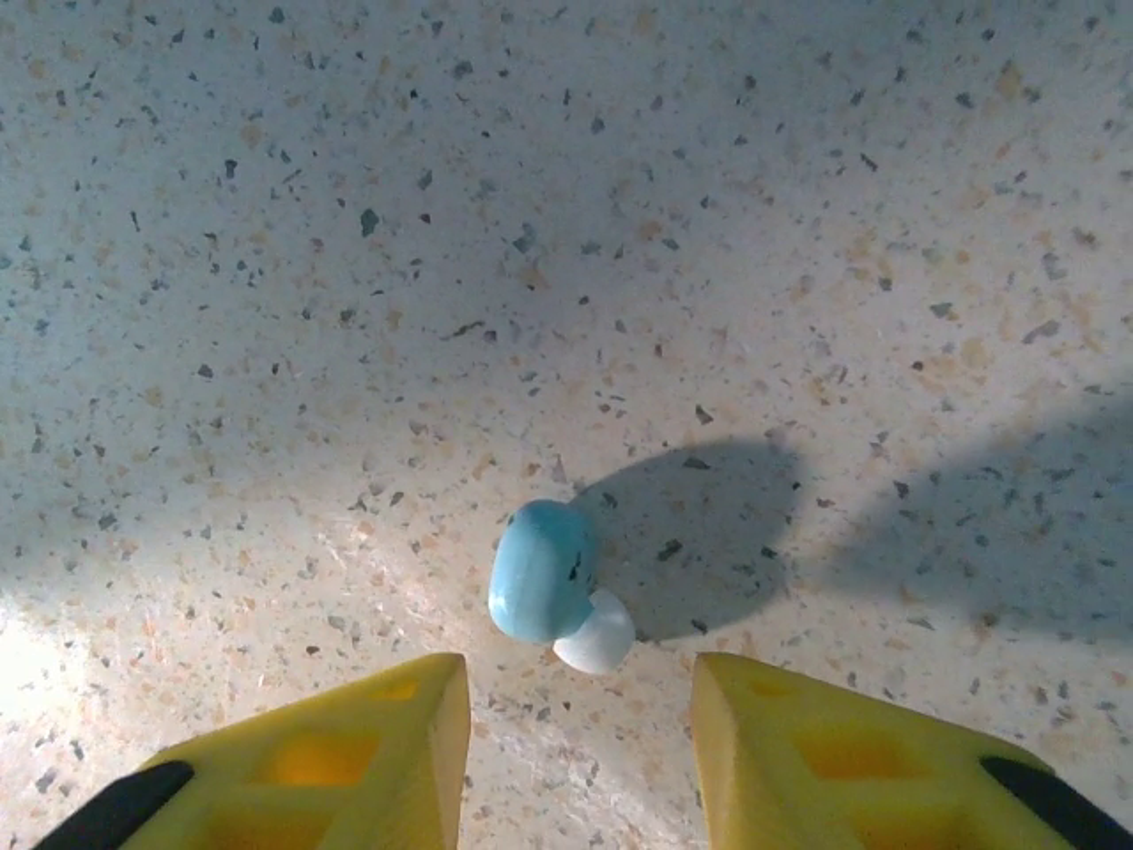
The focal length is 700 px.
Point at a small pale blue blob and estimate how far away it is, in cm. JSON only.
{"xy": [540, 588], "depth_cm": 9.8}
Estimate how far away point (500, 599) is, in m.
0.10
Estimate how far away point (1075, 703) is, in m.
0.10
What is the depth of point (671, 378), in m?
0.11
